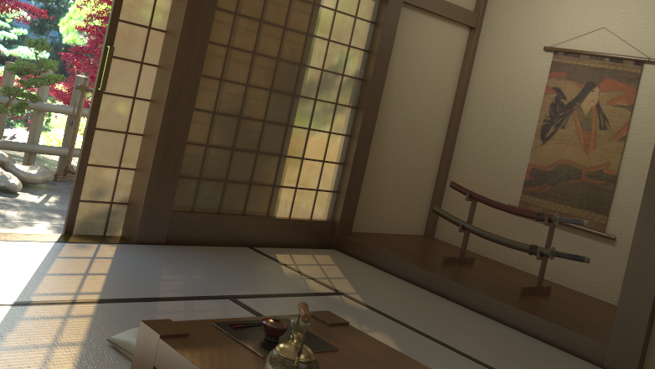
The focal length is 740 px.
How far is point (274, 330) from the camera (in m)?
2.744
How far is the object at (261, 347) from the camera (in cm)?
283.7
